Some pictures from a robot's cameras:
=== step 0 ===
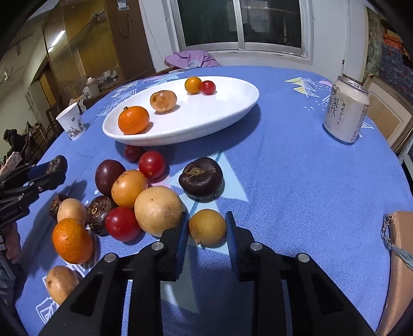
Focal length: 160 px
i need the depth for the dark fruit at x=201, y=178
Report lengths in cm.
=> 13.6 cm
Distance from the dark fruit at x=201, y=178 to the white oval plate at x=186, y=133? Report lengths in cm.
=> 4.9 cm
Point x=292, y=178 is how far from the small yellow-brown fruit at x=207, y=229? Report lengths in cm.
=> 10.3 cm
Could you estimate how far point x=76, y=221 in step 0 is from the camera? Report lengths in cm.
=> 10.8 cm
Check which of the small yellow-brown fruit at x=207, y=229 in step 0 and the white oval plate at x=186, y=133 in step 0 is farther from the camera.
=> The white oval plate
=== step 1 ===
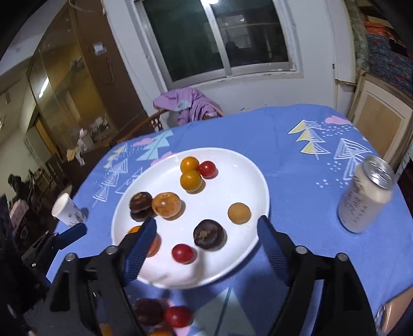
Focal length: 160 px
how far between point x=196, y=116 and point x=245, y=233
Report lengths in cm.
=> 86.6 cm
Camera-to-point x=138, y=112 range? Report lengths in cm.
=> 123.8 cm
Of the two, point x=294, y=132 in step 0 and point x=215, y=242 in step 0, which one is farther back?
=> Point x=294, y=132 in step 0
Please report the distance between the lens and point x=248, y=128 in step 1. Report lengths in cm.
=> 38.0 cm
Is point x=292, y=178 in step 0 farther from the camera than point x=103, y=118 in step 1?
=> No
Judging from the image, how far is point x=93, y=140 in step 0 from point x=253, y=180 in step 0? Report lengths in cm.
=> 32.0 cm
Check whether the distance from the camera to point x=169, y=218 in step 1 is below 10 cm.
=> No
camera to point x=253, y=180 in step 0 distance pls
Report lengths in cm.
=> 15.3 cm
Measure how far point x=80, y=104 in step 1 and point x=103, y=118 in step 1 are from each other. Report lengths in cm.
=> 30.9 cm
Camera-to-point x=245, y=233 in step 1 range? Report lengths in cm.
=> 18.7 cm
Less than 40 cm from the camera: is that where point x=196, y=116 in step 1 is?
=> No
